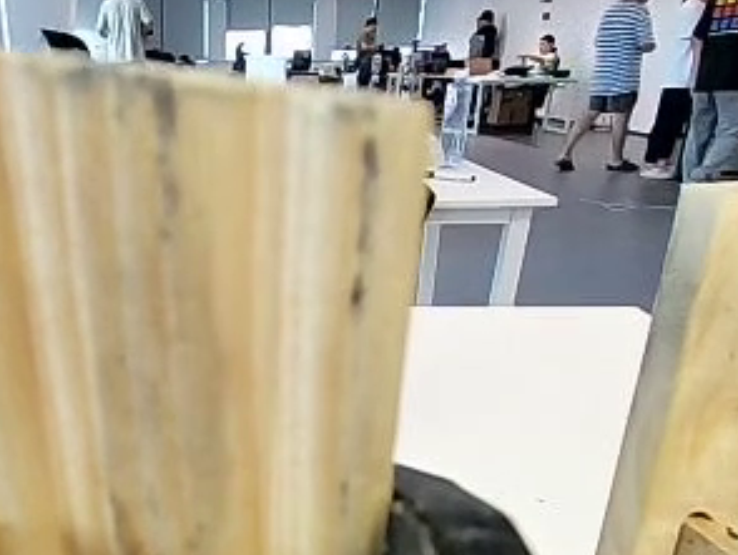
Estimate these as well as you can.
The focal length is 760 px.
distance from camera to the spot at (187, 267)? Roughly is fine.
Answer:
7 centimetres
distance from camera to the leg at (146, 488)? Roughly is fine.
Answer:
7 centimetres
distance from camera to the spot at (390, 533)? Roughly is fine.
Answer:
8 centimetres
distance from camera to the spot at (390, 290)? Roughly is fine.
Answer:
7 centimetres
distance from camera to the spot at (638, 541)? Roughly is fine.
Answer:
23 centimetres
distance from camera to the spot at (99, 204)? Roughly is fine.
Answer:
6 centimetres
